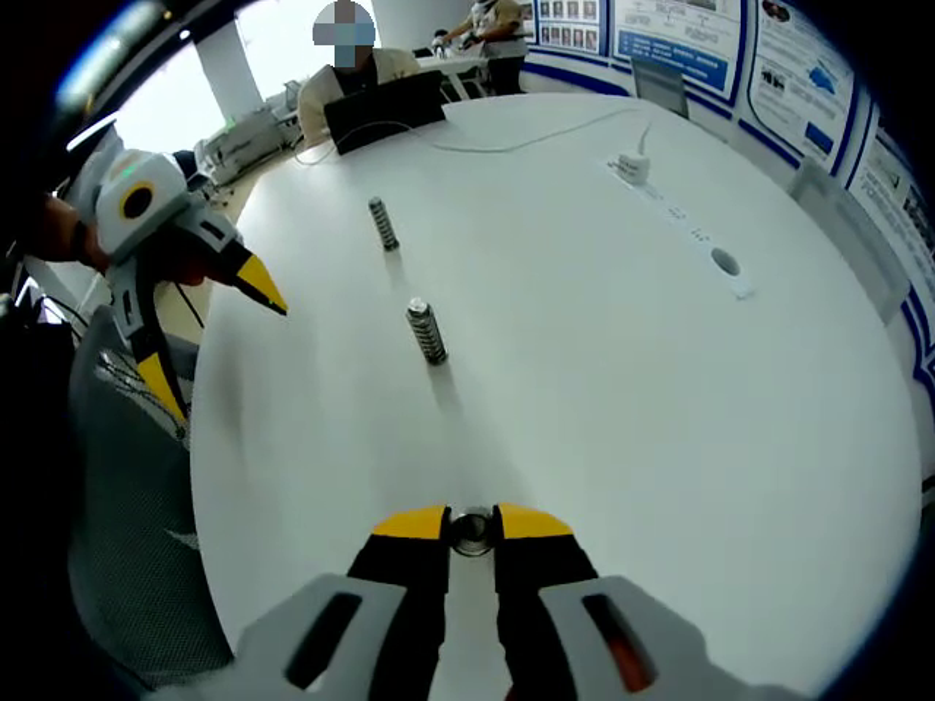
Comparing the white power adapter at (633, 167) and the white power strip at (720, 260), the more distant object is the white power adapter.
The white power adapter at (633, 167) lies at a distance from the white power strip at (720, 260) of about 15.7 centimeters.
